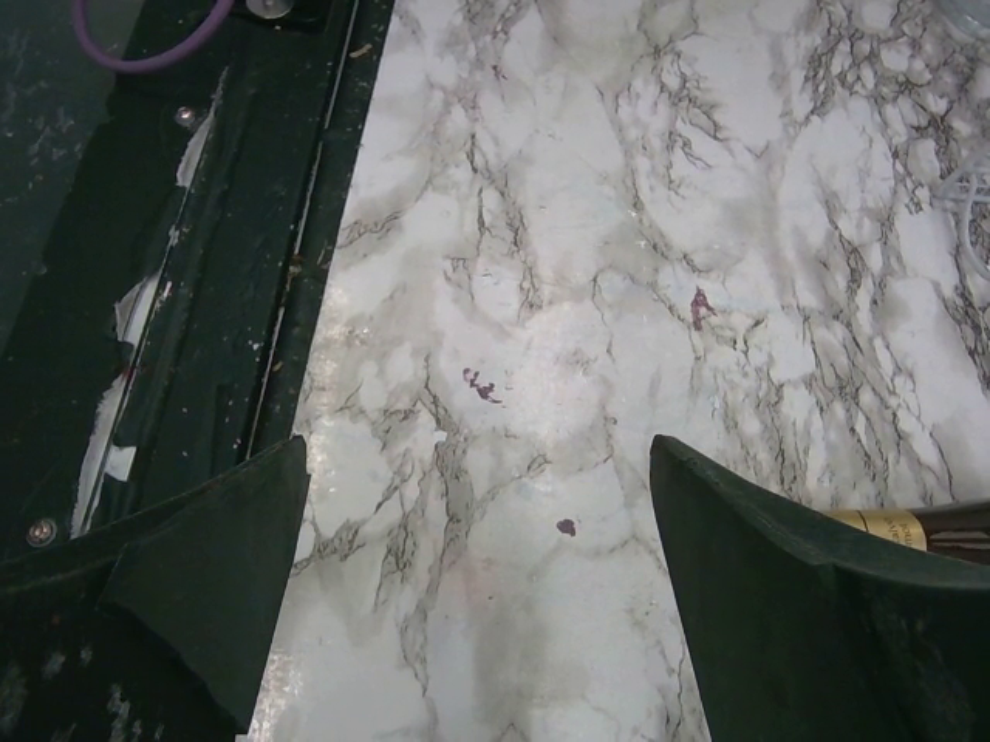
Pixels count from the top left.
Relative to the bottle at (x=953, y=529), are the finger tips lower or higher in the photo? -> The finger tips are higher in the photo.
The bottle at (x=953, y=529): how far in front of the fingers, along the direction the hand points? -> Around 3.7 cm to go.
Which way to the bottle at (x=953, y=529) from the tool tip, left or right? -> From what I can see, right.
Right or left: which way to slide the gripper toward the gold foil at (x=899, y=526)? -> Looks like right.
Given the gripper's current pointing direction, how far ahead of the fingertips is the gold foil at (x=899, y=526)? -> Roughly 3.8 cm.
